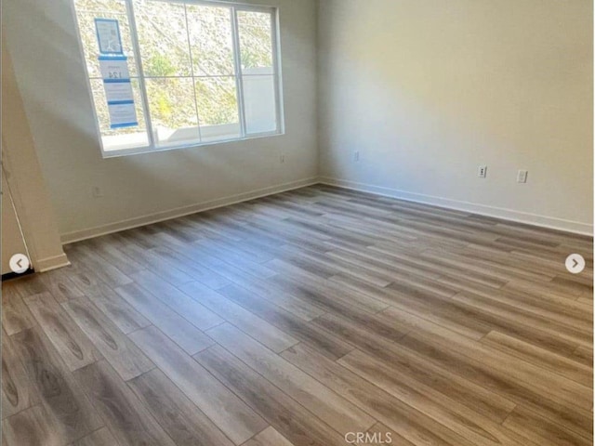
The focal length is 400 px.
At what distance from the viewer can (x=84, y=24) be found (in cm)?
348

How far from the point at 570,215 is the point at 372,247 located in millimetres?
1851

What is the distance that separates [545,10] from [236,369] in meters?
3.69

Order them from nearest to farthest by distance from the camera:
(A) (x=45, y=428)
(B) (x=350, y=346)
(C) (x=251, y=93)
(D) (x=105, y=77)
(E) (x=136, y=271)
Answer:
1. (A) (x=45, y=428)
2. (B) (x=350, y=346)
3. (E) (x=136, y=271)
4. (D) (x=105, y=77)
5. (C) (x=251, y=93)

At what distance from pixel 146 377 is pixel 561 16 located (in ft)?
13.1

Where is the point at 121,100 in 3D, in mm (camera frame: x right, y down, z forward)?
(-1692, -1174, 3801)

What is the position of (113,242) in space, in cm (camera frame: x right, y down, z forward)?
(-172, 18, 370)

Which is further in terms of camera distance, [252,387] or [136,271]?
[136,271]

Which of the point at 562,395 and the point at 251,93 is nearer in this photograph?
the point at 562,395

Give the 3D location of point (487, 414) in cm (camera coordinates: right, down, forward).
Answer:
(78, 79, 163)

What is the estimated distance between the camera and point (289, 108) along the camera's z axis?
515 cm

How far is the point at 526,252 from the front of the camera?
319cm

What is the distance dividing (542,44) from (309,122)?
110 inches

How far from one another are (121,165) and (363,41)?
3053mm

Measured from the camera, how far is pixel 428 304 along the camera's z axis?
8.12 feet

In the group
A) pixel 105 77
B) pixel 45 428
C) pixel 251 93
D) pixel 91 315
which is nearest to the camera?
pixel 45 428

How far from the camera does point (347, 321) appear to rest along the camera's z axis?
232 centimetres

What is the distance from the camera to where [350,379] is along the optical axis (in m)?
1.86

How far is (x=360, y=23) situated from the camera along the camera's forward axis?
462 cm

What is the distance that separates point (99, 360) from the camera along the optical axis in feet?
6.72

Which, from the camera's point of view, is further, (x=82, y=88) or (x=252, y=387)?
(x=82, y=88)

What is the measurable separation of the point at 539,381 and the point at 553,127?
256cm

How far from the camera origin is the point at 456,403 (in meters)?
1.69
